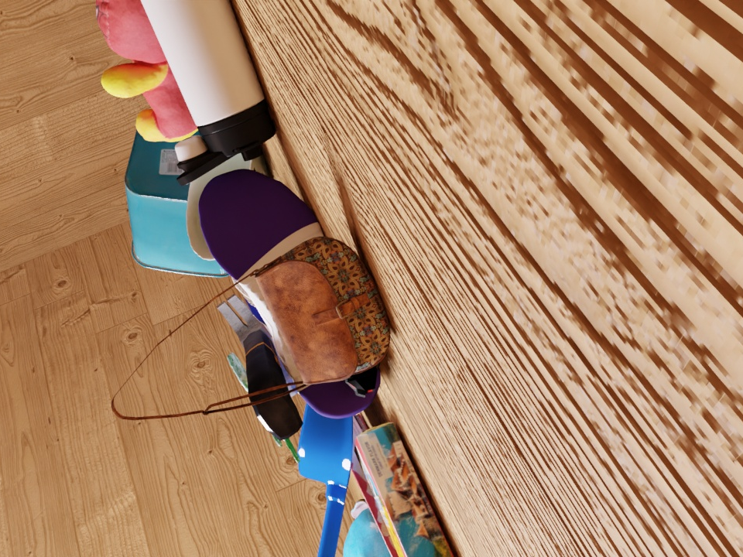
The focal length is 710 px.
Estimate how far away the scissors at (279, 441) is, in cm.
67.4
